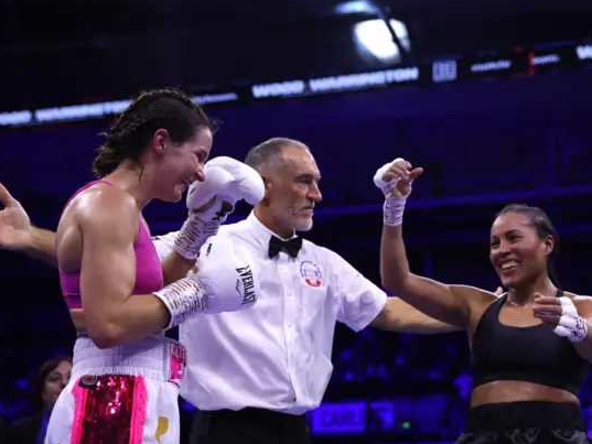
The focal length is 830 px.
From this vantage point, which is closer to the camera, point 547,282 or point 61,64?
point 547,282

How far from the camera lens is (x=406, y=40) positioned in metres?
8.76

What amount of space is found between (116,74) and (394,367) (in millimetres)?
4618

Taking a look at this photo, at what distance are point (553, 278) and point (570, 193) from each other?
19.6ft

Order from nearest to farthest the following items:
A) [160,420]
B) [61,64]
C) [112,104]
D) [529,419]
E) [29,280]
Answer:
[160,420] < [529,419] < [112,104] < [61,64] < [29,280]

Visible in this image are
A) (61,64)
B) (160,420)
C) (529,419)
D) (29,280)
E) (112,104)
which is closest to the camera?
(160,420)

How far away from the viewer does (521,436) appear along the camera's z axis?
2.69 meters

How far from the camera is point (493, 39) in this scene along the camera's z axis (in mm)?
8872

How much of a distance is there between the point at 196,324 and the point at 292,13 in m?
6.27

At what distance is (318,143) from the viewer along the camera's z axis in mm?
10135

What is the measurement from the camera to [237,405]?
2690 mm

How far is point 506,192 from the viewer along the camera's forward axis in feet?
29.3

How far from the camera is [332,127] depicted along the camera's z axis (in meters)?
9.54

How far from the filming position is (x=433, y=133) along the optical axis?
9.99 m

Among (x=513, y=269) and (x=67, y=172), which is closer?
(x=513, y=269)

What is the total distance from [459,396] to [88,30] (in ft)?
17.6

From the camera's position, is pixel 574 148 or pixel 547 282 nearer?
pixel 547 282

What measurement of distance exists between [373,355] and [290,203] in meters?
6.08

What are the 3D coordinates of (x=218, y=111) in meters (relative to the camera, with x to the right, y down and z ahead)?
(-0.79, -1.12, 8.48)

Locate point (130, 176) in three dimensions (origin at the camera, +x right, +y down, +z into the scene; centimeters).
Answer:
(-40, -11, 201)

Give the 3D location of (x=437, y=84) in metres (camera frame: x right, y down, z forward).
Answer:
(1.23, -1.20, 7.27)

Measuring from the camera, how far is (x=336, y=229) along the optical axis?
980 cm

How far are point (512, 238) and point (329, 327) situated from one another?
738mm
